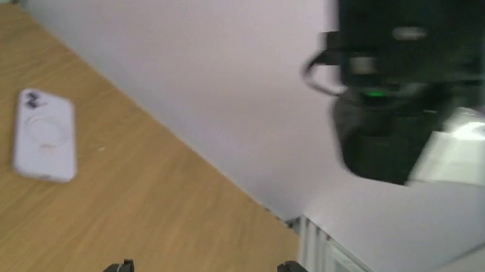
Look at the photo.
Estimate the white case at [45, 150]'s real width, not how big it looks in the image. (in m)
0.078m
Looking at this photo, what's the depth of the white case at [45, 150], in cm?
48.3cm
